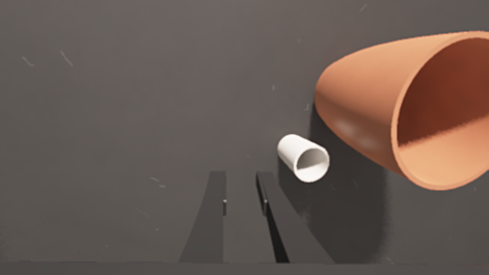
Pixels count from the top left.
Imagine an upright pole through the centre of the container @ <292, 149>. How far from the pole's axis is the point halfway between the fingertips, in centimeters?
7.4 cm
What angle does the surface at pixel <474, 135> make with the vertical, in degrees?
1 deg
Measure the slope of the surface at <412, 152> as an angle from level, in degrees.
86 deg
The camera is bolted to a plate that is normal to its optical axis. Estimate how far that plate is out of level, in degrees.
23 deg
